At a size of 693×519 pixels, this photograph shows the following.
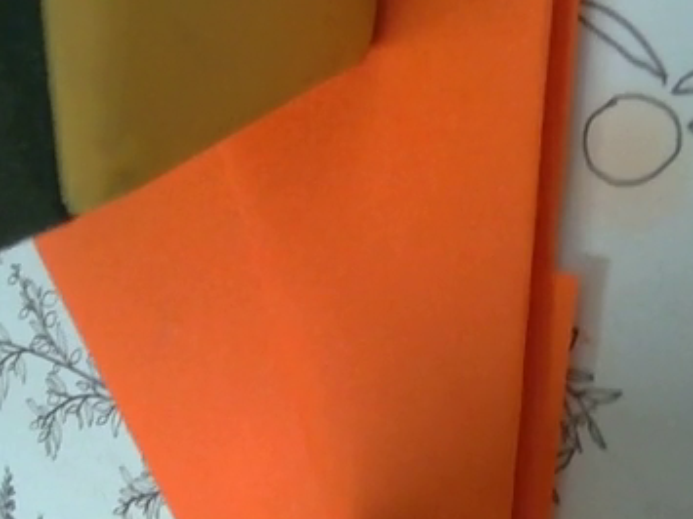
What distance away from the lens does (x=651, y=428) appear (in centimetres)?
7.1

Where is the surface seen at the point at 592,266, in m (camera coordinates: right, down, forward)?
(0.023, 0.001, 0.073)

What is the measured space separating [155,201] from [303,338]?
0.097 feet

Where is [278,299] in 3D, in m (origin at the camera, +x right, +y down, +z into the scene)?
(-0.008, 0.005, 0.091)

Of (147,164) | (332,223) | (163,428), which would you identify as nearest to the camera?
(147,164)

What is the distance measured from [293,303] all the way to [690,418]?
1.72 inches

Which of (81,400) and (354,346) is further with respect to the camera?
(81,400)

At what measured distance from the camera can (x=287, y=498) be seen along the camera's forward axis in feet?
0.313

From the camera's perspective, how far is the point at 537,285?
0.242 ft

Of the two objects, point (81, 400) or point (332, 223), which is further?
point (81, 400)

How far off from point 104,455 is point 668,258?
0.320ft

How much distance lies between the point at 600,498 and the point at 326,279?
37mm

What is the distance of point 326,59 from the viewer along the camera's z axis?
0.074m

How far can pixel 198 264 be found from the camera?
0.099 meters

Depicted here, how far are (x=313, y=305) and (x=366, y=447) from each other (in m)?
0.017

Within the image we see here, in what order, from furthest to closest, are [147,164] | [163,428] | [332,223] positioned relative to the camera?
[163,428] → [332,223] → [147,164]

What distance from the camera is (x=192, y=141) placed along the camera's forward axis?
6.1 centimetres

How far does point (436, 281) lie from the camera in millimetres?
78

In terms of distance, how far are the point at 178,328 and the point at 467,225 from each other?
4.7cm

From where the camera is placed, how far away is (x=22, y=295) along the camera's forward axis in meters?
0.136

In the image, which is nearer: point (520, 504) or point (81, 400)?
point (520, 504)

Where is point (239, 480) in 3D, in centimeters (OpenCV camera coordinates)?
(-1.4, 3.0, 10.1)

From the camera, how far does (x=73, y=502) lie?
0.137 m
